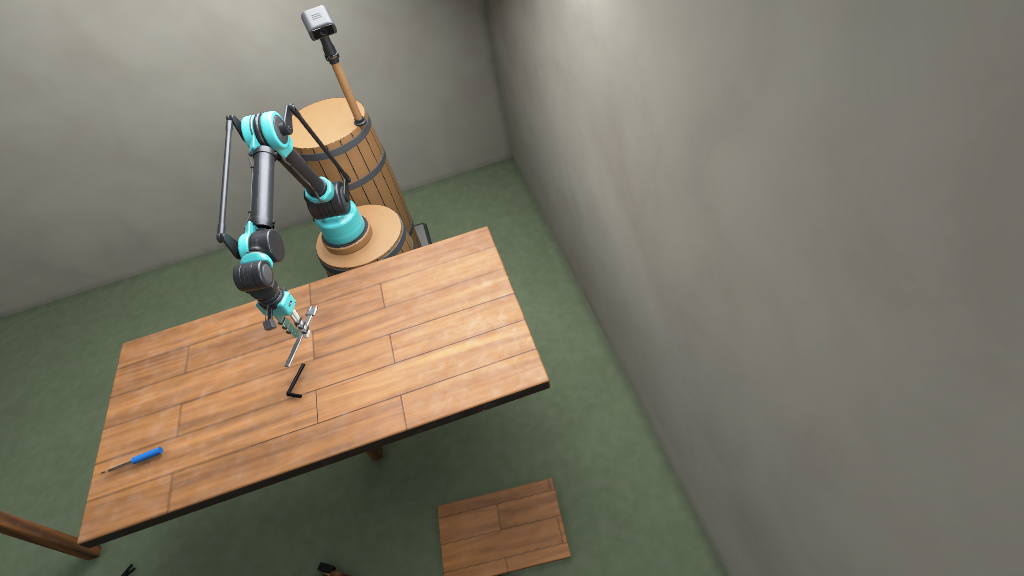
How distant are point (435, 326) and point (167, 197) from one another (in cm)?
223.6

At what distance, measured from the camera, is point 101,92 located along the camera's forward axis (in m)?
2.581

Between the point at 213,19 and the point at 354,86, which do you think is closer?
the point at 213,19

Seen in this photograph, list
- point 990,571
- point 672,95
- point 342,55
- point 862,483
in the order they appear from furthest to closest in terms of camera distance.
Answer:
point 342,55 → point 672,95 → point 862,483 → point 990,571

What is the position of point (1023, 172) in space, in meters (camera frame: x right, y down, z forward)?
(0.489, -0.110, 0.513)

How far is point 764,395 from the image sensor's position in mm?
1176

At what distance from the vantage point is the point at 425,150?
3.325m

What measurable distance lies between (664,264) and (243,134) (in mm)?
1263

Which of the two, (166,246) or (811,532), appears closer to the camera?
(811,532)

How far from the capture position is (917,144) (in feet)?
2.011

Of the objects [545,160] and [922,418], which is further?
[545,160]

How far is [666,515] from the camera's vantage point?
2027 millimetres

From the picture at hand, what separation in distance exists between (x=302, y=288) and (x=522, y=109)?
56.99 inches

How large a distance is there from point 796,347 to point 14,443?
353.8 centimetres

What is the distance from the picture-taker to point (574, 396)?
2.394 m

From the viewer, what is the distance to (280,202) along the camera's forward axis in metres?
3.294

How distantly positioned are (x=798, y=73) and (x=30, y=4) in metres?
3.006

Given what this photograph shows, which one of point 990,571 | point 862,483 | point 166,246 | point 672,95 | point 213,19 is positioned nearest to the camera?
point 990,571

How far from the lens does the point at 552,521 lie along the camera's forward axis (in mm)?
2061

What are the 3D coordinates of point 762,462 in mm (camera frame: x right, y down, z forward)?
(607, 423, 1298)

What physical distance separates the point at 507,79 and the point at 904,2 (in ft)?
8.122

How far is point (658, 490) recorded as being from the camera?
208.8cm

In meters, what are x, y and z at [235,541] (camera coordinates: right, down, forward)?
(-1.142, 1.047, 2.213)
